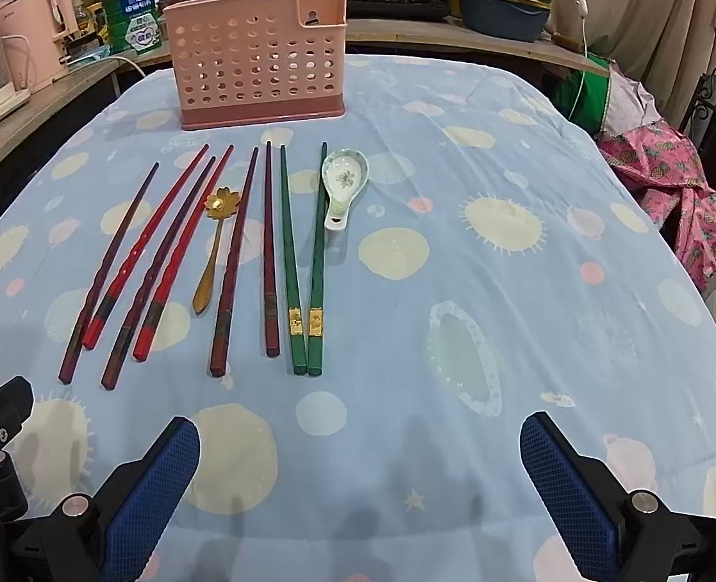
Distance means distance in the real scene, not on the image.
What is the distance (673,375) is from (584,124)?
2.928ft

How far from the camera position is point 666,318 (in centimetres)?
22.3

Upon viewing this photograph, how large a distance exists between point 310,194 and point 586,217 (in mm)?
230

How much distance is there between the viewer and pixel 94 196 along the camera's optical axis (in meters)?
0.31

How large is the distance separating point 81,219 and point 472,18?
2.921ft

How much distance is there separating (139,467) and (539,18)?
101.7 cm

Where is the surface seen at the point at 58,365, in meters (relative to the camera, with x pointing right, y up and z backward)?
(-0.185, -0.043, -0.190)

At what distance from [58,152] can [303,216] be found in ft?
1.30

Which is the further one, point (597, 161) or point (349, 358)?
point (597, 161)

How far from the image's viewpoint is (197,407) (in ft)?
0.59

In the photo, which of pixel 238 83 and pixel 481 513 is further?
pixel 238 83

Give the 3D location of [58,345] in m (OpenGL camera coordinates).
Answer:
(-0.191, -0.032, -0.199)

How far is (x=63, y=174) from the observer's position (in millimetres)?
344

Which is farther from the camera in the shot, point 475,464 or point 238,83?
point 238,83

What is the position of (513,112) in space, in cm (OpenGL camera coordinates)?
(19.7, 23.0, -44.3)

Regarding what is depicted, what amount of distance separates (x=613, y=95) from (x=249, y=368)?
1068mm

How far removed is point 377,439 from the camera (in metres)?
0.17

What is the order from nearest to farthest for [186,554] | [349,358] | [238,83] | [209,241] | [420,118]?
[186,554]
[349,358]
[209,241]
[238,83]
[420,118]

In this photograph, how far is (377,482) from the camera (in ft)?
0.52

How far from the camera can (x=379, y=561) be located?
13.5cm

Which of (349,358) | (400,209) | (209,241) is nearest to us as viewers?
(349,358)

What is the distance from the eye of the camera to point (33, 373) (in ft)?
0.60

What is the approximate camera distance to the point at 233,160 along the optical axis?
33.7cm
